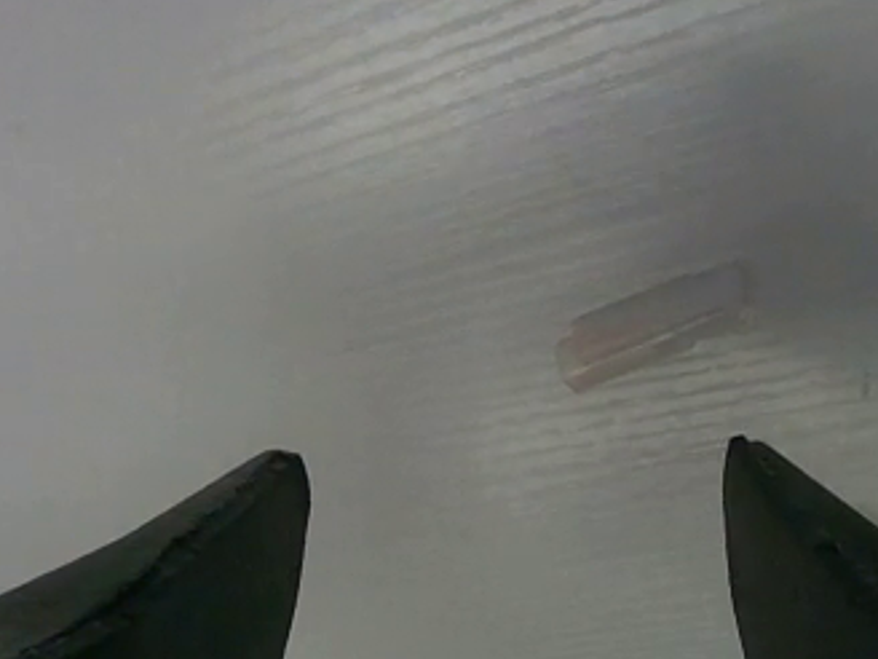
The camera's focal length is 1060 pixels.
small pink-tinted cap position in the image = (x=654, y=322)
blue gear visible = no
